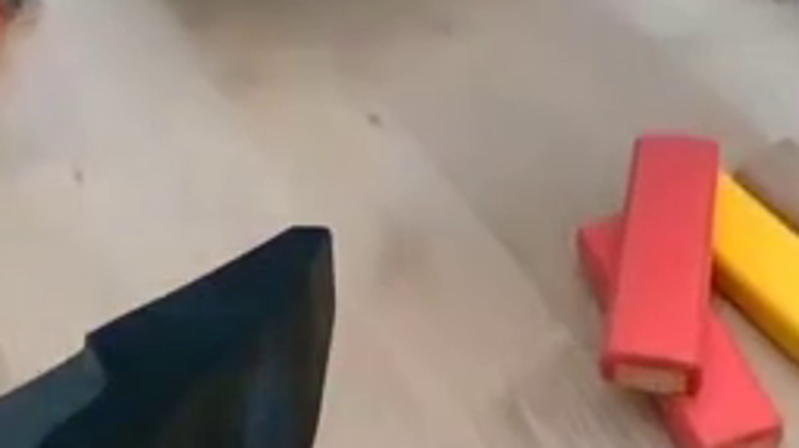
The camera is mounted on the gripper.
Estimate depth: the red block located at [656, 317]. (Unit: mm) approximately 250 millimetres
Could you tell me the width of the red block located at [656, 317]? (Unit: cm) approximately 2.4 centimetres
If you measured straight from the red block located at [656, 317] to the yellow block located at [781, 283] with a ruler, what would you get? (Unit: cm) approximately 4.4 centimetres
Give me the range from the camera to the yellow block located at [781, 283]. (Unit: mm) approximately 273 millimetres
